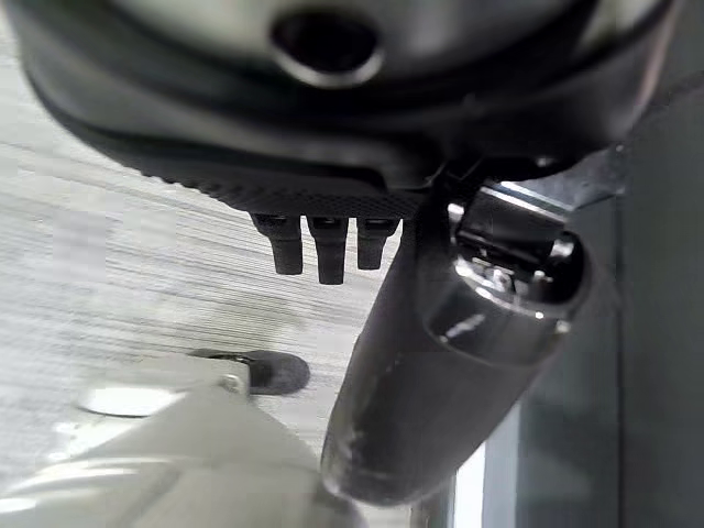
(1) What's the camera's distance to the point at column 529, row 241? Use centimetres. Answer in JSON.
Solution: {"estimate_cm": 6.1}
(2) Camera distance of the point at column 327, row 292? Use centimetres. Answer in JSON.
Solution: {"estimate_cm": 55.1}
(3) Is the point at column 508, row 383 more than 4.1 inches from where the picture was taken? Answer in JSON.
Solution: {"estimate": false}
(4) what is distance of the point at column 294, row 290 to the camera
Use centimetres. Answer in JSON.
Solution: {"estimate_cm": 53.7}
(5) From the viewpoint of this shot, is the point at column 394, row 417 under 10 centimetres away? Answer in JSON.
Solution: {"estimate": true}
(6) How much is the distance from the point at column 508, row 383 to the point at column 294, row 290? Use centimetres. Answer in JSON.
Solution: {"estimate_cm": 49.5}
